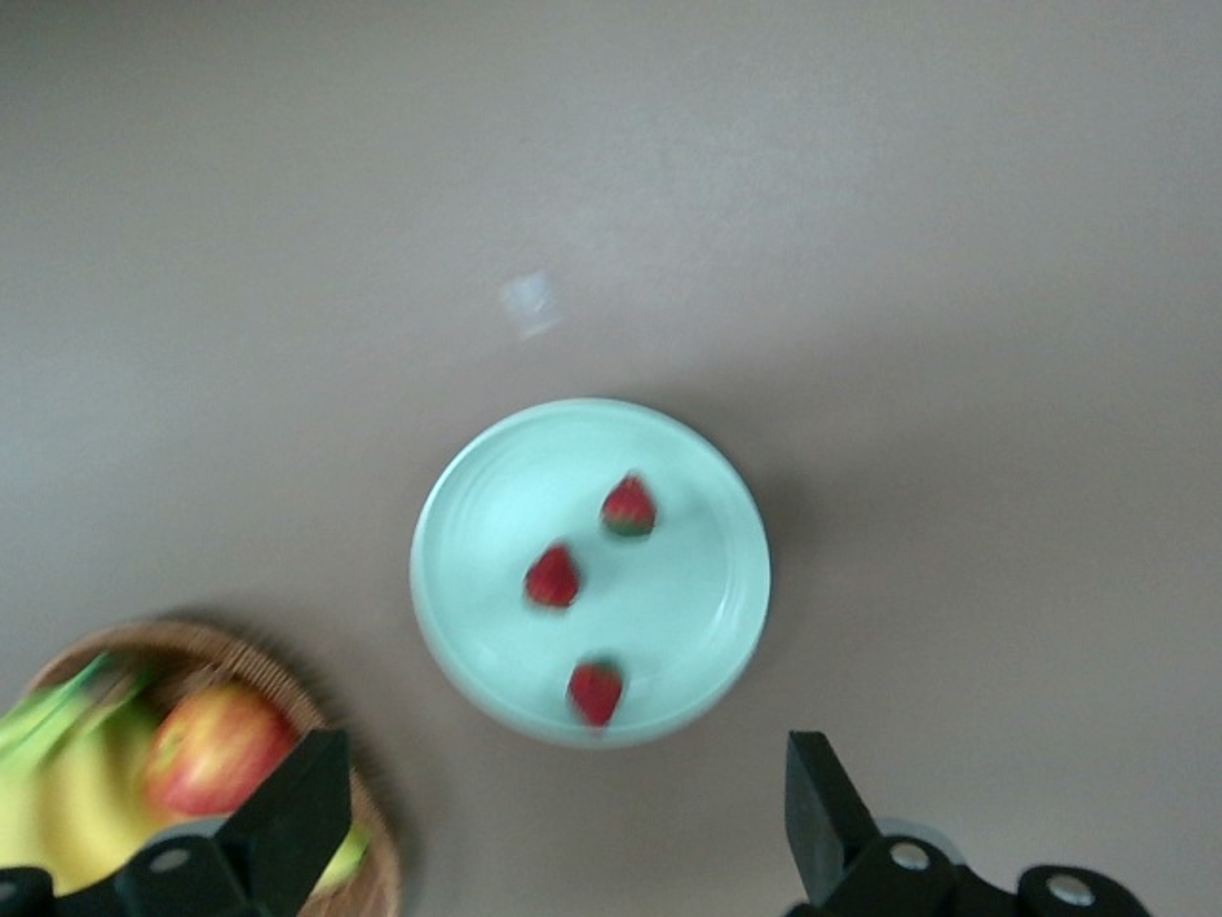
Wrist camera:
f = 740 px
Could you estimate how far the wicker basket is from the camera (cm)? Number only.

44.0

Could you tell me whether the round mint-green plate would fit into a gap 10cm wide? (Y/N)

N.

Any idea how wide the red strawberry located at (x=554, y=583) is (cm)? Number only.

2.8

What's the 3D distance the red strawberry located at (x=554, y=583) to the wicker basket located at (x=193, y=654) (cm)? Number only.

22.7

